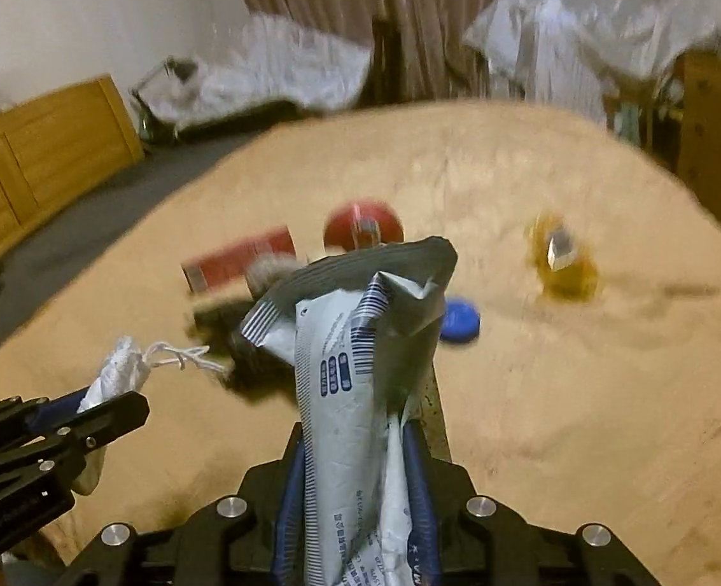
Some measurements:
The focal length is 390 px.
Pixel (313,89) is more remote from the camera than pixel (261,499) by 1740 millimeters.
The camera sees pixel (358,438) at a depth of 96 millimeters.
Pixel (145,284) and pixel (658,495) are 587 millimeters apart.
The distance from the camera to pixel (319,13) exceeds that to pixel (328,401) by 1941 millimeters.
The z-distance from the camera to pixel (145,284) is 482 millimeters.
The camera is separated from pixel (658,495) by 151 millimeters.
The Euclidean distance from pixel (313,89) to pixel (328,401) measures 2052 millimeters.
